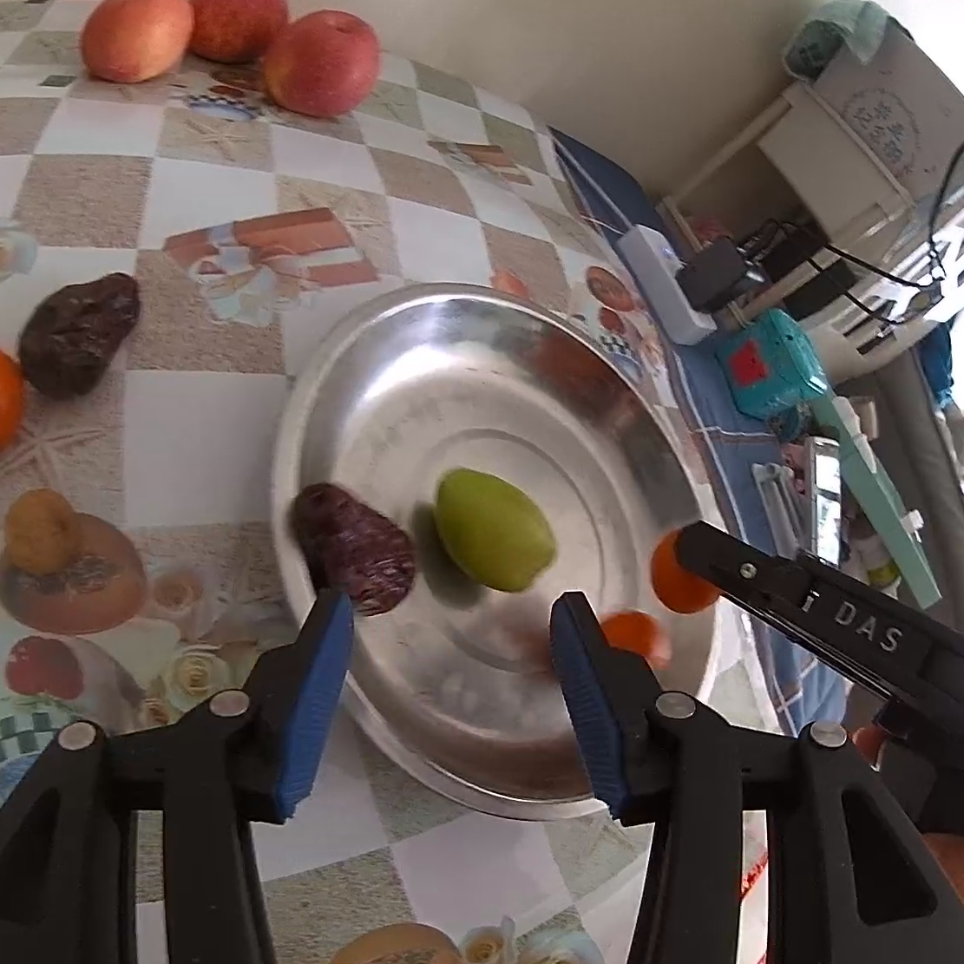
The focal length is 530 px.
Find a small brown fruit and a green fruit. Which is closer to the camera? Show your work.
Small brown fruit: pixel (39, 526), depth ≈ 12.2 cm
Green fruit: pixel (492, 530), depth ≈ 19.4 cm
Comparison: 12.2 < 19.4
Closer to the camera: small brown fruit
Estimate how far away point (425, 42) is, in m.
0.395
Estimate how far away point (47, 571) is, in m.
0.124
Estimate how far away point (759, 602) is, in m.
0.145
